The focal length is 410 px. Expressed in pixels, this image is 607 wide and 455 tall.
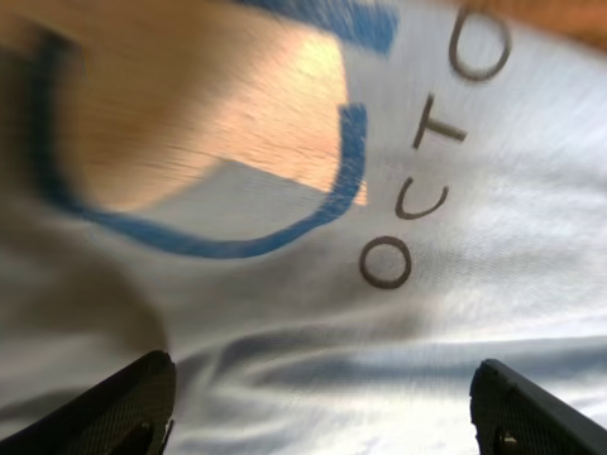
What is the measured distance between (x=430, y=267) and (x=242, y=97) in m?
0.073

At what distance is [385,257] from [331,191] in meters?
0.028

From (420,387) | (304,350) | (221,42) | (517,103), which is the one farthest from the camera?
(420,387)

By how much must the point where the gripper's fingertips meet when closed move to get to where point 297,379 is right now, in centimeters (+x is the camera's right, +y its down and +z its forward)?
(-0.6, 1.4, 3.6)

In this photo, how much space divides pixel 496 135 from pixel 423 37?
3.4 centimetres

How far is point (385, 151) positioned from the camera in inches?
3.79

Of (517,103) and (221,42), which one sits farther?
(517,103)

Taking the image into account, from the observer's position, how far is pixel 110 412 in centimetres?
7.0

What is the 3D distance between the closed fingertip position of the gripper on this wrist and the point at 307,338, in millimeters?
29

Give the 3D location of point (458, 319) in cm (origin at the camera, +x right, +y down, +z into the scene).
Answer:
(5.2, 3.1, 13.5)

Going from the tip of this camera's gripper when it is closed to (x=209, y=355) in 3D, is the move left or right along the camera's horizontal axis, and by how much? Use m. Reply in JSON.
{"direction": "left", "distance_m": 0.031}

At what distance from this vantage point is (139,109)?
0.262 ft

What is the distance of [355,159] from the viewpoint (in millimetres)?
96

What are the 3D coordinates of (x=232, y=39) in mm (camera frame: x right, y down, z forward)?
(-13, -35, 77)

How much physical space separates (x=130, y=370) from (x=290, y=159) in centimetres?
5.4

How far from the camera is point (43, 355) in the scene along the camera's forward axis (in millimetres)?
106

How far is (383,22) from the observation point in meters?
0.081

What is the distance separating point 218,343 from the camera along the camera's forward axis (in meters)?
0.116

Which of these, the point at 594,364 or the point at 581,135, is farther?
the point at 594,364

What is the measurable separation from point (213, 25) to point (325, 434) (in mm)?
134

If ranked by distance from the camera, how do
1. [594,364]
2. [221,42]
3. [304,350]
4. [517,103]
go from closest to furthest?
[221,42] < [517,103] < [304,350] < [594,364]

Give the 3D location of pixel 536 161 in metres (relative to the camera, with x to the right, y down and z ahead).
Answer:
(0.064, -0.018, 0.108)

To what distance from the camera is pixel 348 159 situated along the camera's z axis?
0.096 metres

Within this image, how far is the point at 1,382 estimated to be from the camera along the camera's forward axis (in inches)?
4.23

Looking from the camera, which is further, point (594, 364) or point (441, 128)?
point (594, 364)

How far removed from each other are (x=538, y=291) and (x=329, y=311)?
0.249 feet

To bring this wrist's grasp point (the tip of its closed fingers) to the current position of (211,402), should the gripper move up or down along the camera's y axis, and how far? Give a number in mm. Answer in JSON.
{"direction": "down", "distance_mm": 19}
